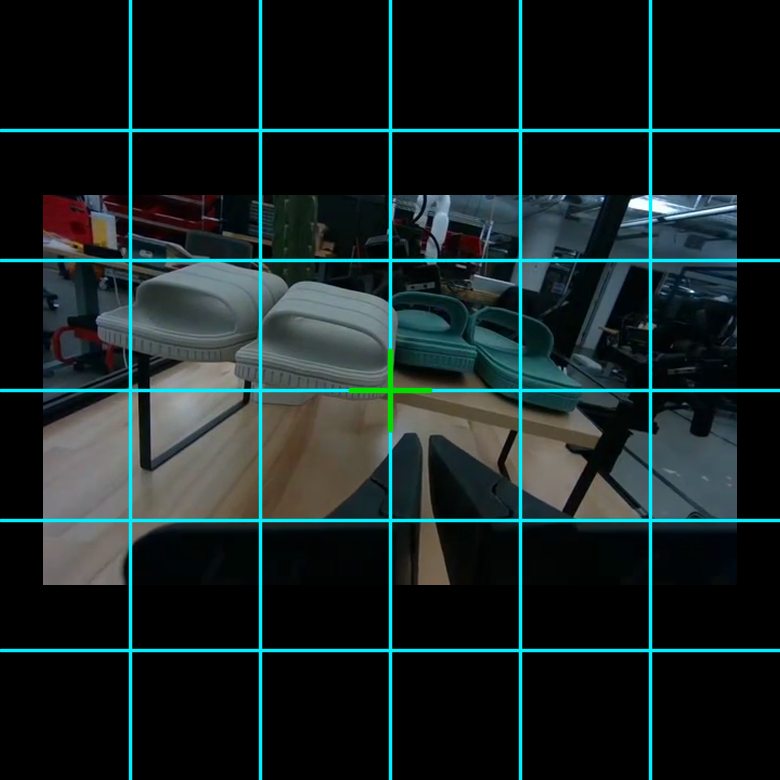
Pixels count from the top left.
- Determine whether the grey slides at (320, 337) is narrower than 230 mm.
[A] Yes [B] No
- A
